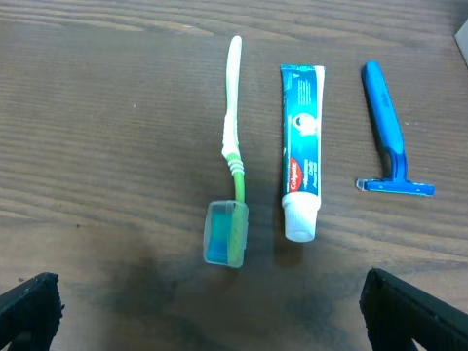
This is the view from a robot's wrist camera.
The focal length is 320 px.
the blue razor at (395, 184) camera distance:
193 mm
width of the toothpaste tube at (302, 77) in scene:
22 mm
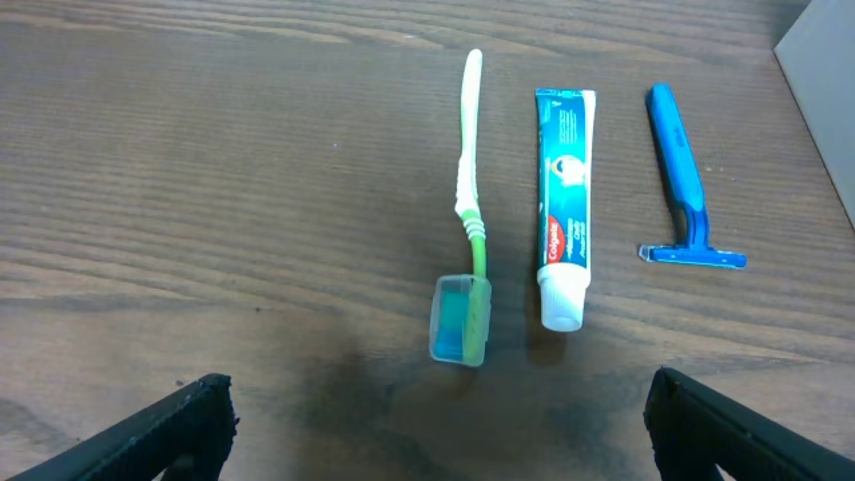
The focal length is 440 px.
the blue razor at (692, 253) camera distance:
193 mm
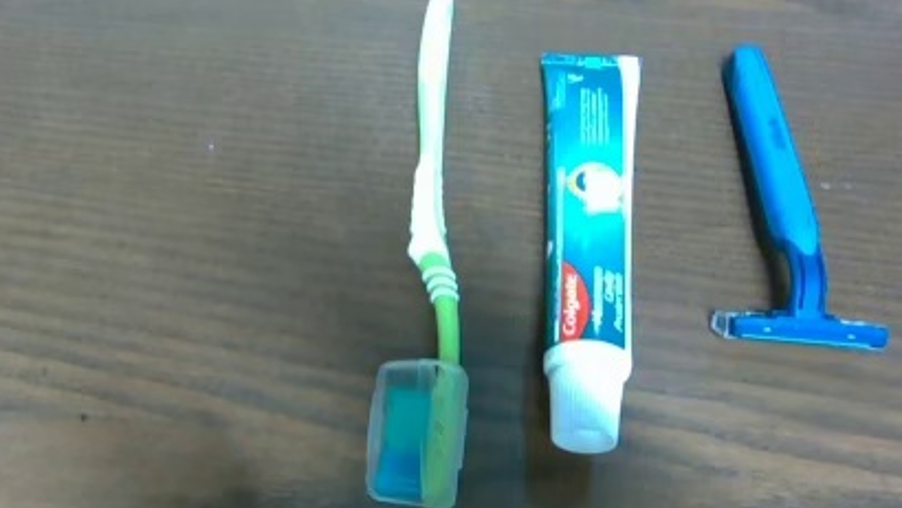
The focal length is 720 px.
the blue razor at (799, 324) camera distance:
193 mm
